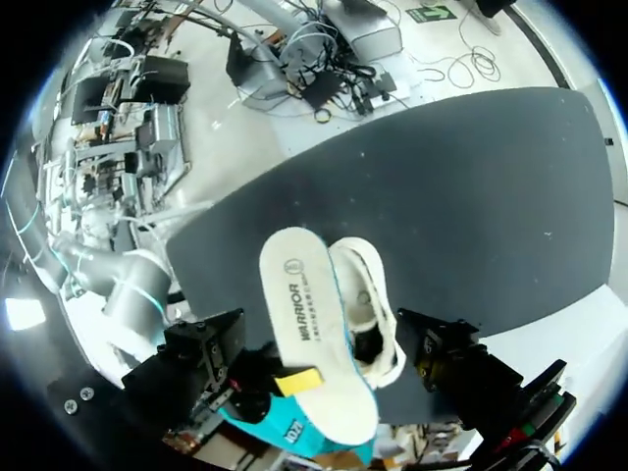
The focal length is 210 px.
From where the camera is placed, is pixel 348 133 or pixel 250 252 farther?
pixel 250 252

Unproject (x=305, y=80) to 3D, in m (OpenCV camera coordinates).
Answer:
(-0.070, -0.759, 0.762)

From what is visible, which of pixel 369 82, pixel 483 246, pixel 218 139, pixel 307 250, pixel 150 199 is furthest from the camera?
pixel 150 199

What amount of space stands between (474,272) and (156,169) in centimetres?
238.6

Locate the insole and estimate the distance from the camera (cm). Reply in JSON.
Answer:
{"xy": [305, 335], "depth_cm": 16.2}

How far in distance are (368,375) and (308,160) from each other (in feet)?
1.058

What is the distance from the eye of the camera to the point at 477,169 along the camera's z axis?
0.194 meters

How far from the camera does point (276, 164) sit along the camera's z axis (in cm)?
107.3

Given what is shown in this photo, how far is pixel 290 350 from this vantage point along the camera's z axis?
168 mm

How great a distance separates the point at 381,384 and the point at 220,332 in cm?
31.3

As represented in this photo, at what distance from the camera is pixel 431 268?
0.837 ft

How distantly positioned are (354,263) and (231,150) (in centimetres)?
131.9

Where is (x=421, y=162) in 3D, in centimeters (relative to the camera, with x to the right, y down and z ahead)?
(12.6, -9.9, 22.4)

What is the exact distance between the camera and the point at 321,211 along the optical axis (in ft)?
0.977

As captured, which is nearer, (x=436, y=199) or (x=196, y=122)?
(x=436, y=199)

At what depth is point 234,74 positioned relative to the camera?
1.973 ft

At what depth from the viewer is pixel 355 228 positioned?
0.284 m

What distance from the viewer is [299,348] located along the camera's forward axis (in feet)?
0.542
